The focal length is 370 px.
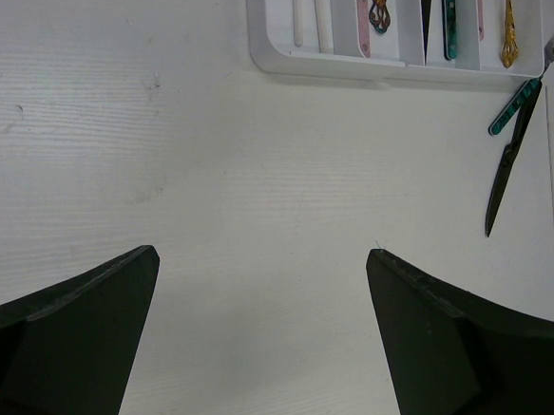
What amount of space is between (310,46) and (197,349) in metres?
0.29

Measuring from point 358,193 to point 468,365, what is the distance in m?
0.30

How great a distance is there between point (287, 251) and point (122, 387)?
0.751ft

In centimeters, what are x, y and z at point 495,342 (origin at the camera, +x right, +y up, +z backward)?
(3.8, -2.4, -6.4)

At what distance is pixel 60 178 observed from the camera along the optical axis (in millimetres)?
267

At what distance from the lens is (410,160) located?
1.295 ft

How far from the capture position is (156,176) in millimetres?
293

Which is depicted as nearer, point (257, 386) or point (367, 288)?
point (257, 386)

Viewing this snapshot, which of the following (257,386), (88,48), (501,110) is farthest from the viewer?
(501,110)

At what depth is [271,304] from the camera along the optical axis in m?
0.33

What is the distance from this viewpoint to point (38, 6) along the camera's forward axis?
26.1 centimetres

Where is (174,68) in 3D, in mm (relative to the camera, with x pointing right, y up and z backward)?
(-82, 111, -298)

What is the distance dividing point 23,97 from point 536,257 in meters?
0.58

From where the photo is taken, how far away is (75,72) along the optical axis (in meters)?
0.27

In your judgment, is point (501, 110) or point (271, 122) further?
point (501, 110)

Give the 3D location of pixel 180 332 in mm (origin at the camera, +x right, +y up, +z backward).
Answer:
(-79, -102, -301)

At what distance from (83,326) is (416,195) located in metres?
0.37

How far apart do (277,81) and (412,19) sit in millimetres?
167

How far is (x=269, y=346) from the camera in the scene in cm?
33.1

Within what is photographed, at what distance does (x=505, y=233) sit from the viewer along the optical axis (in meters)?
0.45

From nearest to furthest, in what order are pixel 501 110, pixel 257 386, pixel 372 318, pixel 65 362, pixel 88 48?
pixel 65 362
pixel 88 48
pixel 257 386
pixel 372 318
pixel 501 110

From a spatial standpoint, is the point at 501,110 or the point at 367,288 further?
the point at 501,110

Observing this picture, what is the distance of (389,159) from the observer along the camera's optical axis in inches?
15.09
